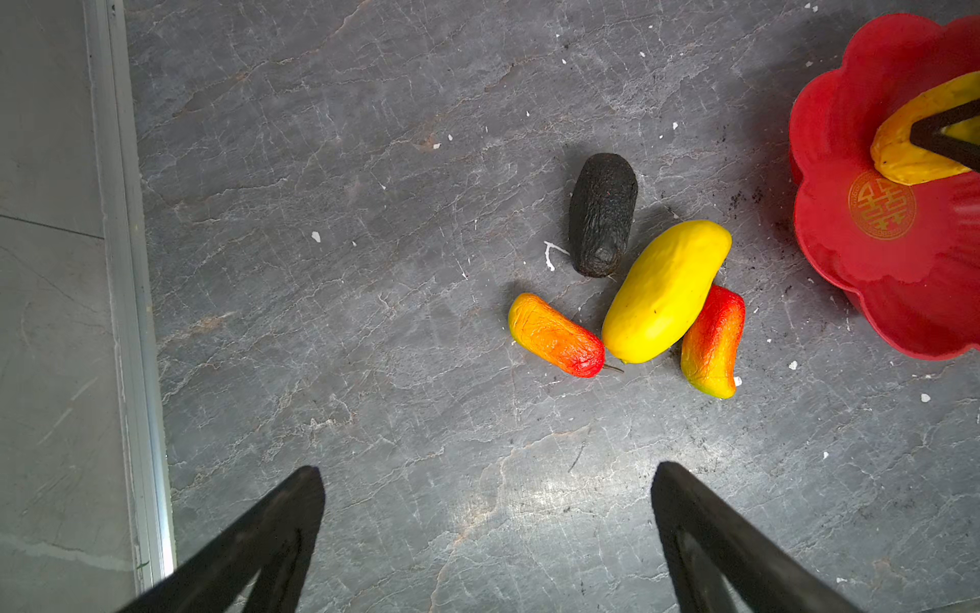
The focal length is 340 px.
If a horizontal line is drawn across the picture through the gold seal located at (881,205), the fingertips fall below it.
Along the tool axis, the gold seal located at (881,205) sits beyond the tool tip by 23.3 cm.
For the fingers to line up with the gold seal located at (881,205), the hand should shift 34.5 cm right.
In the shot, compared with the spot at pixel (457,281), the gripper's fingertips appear lower.
